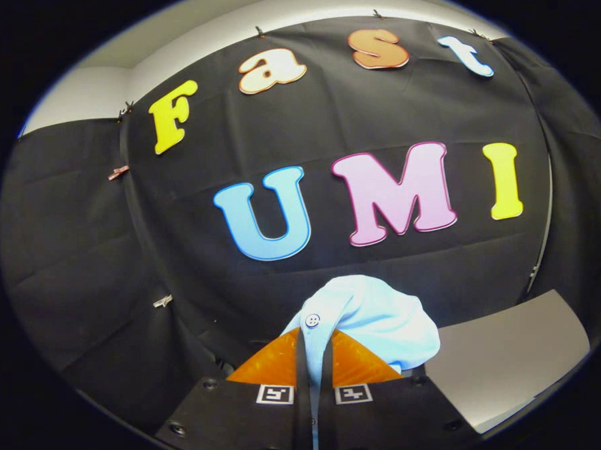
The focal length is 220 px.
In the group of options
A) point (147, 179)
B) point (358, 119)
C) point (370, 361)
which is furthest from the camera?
point (147, 179)

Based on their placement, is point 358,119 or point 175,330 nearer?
point 358,119

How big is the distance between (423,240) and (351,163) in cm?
36.1

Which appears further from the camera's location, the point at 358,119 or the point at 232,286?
the point at 232,286

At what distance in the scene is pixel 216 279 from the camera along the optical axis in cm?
82.6

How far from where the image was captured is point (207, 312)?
2.965 feet

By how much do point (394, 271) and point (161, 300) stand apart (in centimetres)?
107.0

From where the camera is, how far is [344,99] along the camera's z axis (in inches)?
20.88

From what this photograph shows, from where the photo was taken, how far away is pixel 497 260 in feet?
1.791

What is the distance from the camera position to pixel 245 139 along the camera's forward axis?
0.635 meters

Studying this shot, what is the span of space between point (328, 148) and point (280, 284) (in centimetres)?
56.0

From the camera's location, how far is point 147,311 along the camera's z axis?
2.463 ft

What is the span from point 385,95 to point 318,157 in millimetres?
322

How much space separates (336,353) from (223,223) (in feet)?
2.345

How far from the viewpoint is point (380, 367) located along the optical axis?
0.255ft

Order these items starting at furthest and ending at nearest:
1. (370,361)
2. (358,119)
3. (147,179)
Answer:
(147,179), (358,119), (370,361)

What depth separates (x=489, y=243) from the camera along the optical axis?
54.4 cm

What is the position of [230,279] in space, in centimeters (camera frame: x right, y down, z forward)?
(-28.4, 24.9, 80.9)

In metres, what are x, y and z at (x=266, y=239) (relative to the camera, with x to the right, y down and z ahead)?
(-0.115, 0.056, 0.722)

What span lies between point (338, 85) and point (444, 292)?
895 mm

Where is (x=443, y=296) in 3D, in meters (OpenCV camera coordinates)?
(0.531, 0.307, 0.630)

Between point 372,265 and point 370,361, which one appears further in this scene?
point 372,265

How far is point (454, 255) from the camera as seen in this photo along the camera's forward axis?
0.590 m
